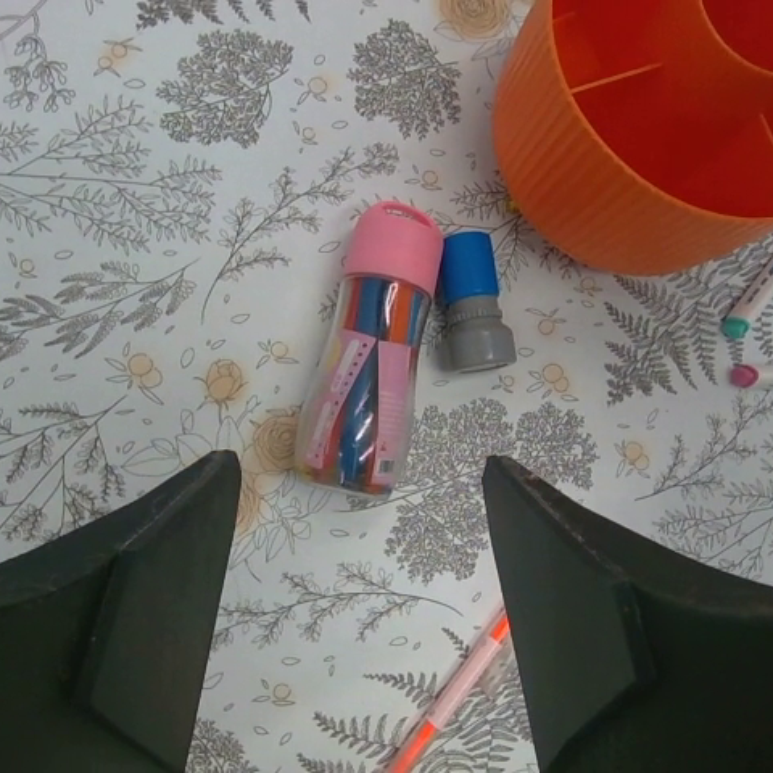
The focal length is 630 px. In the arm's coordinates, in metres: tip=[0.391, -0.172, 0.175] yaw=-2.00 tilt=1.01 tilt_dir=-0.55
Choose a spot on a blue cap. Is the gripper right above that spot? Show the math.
Blue cap: at (469, 264)
Going straight down, the gripper lands at: (310, 469)
Error right in the image: about 0.073 m
Error up in the image: about 0.095 m
Image right, in the arm's axes = (cos(yaw), sin(yaw)) = (cos(-2.00), sin(-2.00)) = (-0.416, -0.909)
Image up, in the arm's axes = (-sin(yaw), cos(yaw)) = (0.909, -0.416)
Move = error right * image right + error up * image up = 0.073 * (-0.416, -0.909) + 0.095 * (0.909, -0.416) = (0.056, -0.106) m
New position = tip + move = (0.391, -0.172) + (0.056, -0.106) = (0.447, -0.278) m
Distance to move = sqrt(0.056^2 + (-0.106)^2) = 0.120 m
Lined up (within 0.02 m)? 0.120 >= 0.02, so no
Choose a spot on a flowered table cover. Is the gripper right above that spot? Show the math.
Flowered table cover: at (118, 189)
Going straight down, the gripper lands at: (310, 469)
Error right in the image: about -0.089 m
Error up in the image: about 0.130 m
Image right, in the arm's axes = (cos(yaw), sin(yaw)) = (cos(-2.00), sin(-2.00)) = (-0.416, -0.909)
Image up, in the arm's axes = (-sin(yaw), cos(yaw)) = (0.909, -0.416)
Move = error right * image right + error up * image up = -0.089 * (-0.416, -0.909) + 0.130 * (0.909, -0.416) = (0.155, 0.027) m
New position = tip + move = (0.391, -0.172) + (0.155, 0.027) = (0.546, -0.145) m
Distance to move = sqrt(0.155^2 + 0.027^2) = 0.157 m
Lined up (within 0.02 m)? 0.157 >= 0.02, so no
